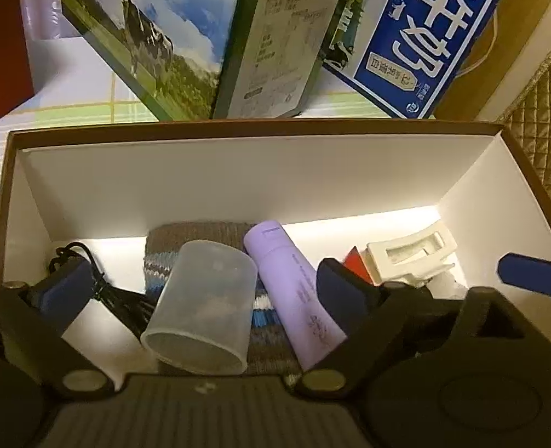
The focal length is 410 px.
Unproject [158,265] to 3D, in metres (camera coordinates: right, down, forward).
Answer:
(-0.074, 0.028, 0.254)

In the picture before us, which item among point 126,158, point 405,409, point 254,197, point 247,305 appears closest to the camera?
point 405,409

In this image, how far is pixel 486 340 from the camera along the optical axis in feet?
0.240

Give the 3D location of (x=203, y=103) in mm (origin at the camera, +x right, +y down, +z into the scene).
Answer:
(-50, -85, 277)

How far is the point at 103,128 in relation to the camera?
181 millimetres

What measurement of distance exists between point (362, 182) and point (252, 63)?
0.115 metres

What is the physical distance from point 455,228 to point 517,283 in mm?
176

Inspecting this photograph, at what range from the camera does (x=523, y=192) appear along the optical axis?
0.902 ft

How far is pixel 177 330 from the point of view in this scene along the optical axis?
0.190m

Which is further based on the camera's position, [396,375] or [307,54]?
[307,54]

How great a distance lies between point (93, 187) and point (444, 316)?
0.640 ft

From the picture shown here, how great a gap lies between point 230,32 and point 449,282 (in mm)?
237

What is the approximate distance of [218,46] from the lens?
9.11 inches

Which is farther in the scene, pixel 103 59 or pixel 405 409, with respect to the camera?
pixel 103 59

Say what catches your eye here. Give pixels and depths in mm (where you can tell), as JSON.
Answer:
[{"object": "black cable", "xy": [125, 304]}, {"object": "clear plastic cup", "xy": [203, 304]}, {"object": "knitted cloth", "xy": [172, 239]}, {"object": "lilac tube", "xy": [293, 299], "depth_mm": 238}]

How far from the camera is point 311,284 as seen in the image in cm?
24.4

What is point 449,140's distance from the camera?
27.7cm

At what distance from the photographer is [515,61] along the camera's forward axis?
733 millimetres
